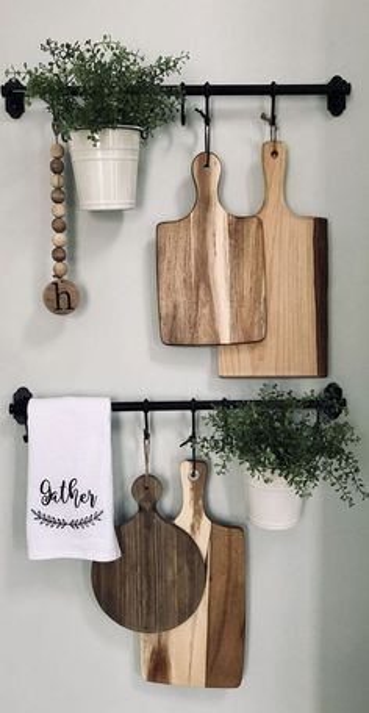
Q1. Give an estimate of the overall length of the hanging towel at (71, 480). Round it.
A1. 28 cm.

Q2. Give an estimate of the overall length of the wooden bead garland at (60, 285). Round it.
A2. 30 cm.

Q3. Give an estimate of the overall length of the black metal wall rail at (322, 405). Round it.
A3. 58 cm.

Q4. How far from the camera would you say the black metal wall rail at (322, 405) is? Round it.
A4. 178 cm.

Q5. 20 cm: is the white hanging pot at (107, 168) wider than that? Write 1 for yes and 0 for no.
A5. 0

